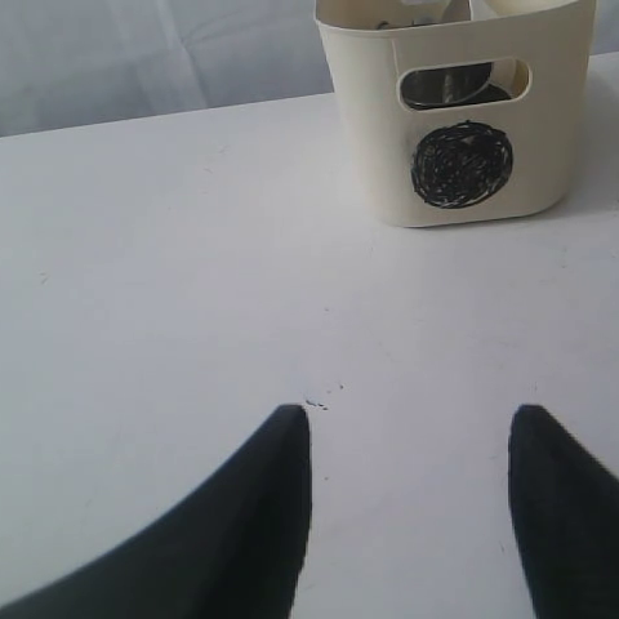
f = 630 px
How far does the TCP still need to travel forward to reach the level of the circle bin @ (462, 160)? 307 millimeters
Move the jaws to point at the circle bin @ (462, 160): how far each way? Right by 37 millimeters, then up by 1 millimeter
